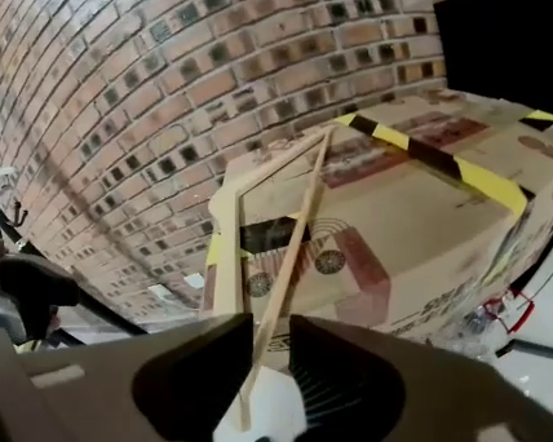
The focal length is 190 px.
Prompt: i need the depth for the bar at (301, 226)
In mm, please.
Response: 190 millimetres from the camera.

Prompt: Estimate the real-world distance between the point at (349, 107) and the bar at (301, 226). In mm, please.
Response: The distance is about 416 millimetres.

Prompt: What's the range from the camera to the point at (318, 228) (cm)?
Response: Approximately 18.6 centimetres.

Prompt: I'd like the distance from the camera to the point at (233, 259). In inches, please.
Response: 7.1 inches.

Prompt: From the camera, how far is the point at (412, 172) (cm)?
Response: Its depth is about 20.0 centimetres.

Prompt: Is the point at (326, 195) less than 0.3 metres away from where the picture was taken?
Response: Yes

